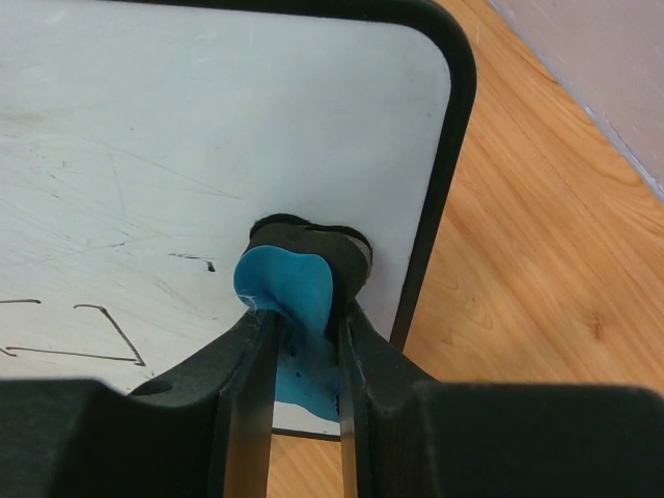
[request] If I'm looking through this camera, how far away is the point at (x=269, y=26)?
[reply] about 9.8 cm
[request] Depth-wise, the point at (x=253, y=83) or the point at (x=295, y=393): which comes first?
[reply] the point at (x=253, y=83)
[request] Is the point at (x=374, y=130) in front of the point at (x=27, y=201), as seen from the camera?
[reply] yep
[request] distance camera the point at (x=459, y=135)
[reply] about 11.0 cm
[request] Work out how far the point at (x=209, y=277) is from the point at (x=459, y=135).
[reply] about 9.6 cm
